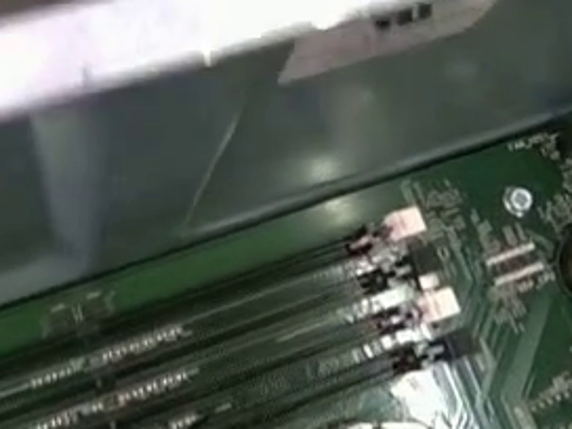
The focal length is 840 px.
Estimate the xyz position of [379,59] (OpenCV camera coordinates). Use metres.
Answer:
(0.013, -0.022, 0.116)

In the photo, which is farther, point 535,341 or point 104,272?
point 535,341

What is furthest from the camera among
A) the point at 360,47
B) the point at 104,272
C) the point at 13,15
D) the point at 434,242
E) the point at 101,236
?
the point at 434,242

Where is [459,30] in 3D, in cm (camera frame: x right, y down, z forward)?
(2.4, -2.6, 11.8)

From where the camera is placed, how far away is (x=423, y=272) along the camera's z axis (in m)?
0.202

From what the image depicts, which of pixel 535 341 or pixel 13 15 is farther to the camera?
pixel 535 341

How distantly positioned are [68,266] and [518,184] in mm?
123

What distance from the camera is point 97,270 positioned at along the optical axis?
196mm

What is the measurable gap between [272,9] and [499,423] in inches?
6.96

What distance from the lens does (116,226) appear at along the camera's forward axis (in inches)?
6.32

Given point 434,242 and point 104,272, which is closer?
point 104,272

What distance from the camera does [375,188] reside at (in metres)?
0.220

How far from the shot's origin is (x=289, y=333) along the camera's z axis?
0.206m

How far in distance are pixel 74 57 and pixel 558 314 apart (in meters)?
0.193

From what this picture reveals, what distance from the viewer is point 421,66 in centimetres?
12.8

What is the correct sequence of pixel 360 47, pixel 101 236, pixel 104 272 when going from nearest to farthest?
pixel 360 47 → pixel 101 236 → pixel 104 272

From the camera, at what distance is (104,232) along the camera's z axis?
0.161 m

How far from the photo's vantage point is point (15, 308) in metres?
0.192

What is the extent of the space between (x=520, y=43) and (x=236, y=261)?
94 mm

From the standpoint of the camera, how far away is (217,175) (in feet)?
0.490

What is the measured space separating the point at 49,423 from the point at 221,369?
0.042 meters

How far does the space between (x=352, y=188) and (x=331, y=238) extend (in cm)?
1.4

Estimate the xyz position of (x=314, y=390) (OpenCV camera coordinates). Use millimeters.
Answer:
(6, 42, 204)
